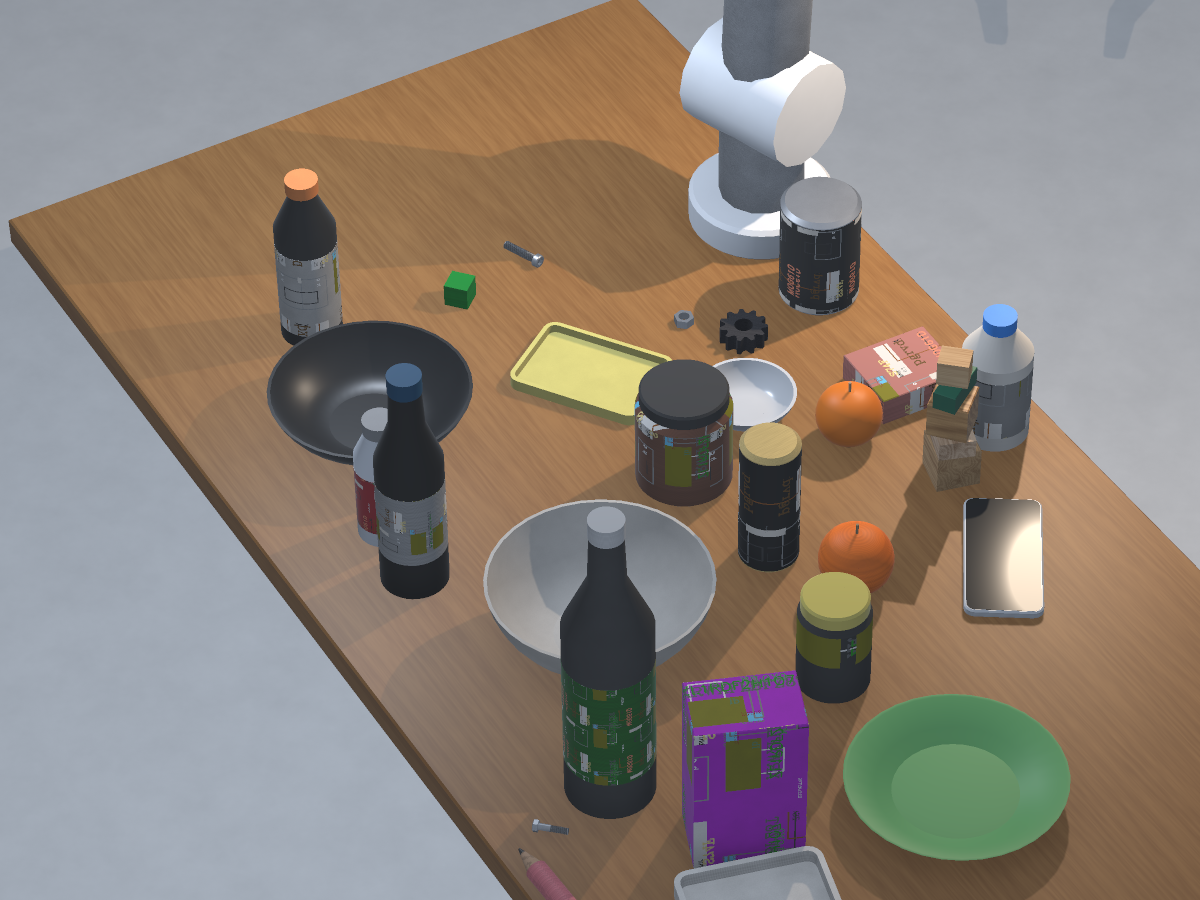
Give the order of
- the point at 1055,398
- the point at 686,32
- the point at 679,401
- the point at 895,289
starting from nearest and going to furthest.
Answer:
1. the point at 679,401
2. the point at 895,289
3. the point at 1055,398
4. the point at 686,32

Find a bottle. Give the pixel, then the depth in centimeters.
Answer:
[410, 493], 372.5 centimeters

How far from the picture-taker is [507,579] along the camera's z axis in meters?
3.771

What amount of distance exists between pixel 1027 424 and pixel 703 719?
1.934ft

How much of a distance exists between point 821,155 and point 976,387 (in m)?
1.492

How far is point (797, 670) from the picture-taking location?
146.05 inches

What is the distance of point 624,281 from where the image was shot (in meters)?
4.112

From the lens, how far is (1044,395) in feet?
16.405

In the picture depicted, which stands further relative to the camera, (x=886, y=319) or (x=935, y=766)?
(x=886, y=319)

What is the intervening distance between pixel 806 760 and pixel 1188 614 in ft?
1.468

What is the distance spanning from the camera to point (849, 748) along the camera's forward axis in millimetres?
3644

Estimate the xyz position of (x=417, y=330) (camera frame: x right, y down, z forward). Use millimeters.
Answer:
(-164, -107, 3999)

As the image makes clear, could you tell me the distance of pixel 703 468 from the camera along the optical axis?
12.648 ft

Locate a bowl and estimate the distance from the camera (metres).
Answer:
[557,568], 3.805 metres

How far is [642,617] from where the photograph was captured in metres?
3.500

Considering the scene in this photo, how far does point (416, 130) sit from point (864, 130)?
3.884ft

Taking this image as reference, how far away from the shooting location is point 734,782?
3516 millimetres

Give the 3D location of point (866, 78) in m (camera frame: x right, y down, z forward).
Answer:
(0.325, -0.453, 5.426)
